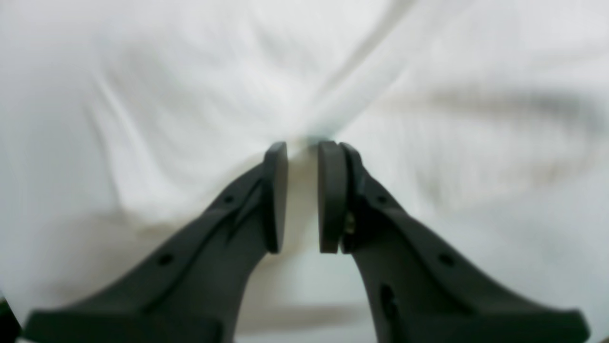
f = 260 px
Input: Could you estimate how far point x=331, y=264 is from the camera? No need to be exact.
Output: 14cm
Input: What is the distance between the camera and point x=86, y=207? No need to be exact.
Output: 18cm
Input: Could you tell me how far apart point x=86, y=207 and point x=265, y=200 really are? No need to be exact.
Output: 16cm
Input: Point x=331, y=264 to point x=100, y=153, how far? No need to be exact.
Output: 16cm
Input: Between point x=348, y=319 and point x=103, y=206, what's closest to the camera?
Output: point x=348, y=319
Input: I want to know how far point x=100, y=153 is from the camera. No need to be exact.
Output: 16cm
